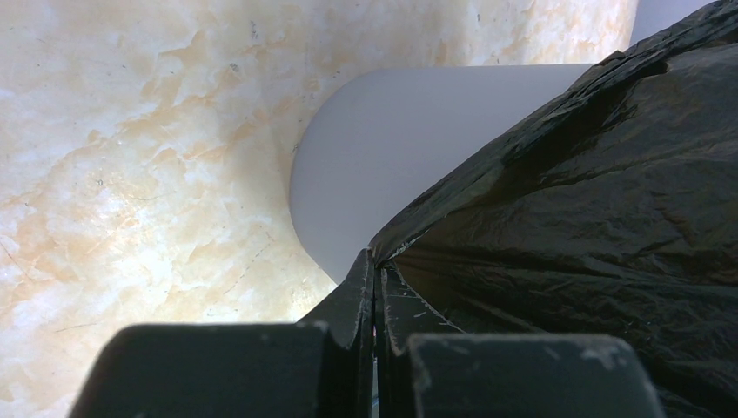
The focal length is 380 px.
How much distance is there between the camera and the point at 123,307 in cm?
23.9

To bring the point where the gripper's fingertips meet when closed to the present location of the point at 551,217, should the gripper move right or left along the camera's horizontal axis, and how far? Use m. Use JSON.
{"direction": "right", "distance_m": 0.067}

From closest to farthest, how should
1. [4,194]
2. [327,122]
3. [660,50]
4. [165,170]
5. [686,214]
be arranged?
1. [686,214]
2. [660,50]
3. [4,194]
4. [165,170]
5. [327,122]

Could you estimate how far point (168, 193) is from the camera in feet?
0.770

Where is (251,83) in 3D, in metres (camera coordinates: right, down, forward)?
(-0.081, -0.082, 0.244)

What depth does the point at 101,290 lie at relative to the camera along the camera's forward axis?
0.228 m

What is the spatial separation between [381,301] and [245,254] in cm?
21.2

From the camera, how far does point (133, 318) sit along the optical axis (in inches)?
9.66

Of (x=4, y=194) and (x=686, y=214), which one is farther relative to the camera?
(x=4, y=194)

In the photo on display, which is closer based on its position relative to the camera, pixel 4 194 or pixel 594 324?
pixel 594 324

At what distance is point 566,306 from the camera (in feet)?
0.434

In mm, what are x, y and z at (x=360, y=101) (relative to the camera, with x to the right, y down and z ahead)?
(-10, -74, 258)

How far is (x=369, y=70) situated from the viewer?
298mm

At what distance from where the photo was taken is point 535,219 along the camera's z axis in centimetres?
14.4

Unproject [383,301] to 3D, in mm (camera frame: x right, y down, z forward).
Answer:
(2, 23, 95)

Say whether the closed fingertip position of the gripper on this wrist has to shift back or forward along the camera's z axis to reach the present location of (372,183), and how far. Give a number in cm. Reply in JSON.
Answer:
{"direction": "forward", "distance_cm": 7.7}

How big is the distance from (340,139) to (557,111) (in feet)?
0.472

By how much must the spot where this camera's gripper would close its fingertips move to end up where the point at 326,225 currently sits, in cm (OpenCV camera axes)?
(-3.3, -0.8, 11.0)

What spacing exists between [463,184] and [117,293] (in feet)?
0.740

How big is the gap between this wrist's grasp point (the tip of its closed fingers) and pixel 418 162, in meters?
0.080

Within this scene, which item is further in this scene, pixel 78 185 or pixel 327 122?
pixel 327 122

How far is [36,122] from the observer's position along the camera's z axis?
0.185 metres

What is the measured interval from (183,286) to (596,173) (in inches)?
10.10

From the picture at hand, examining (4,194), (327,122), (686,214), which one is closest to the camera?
(686,214)

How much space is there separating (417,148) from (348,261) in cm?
8.6

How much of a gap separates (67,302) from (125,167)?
0.286 feet

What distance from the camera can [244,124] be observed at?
251 millimetres
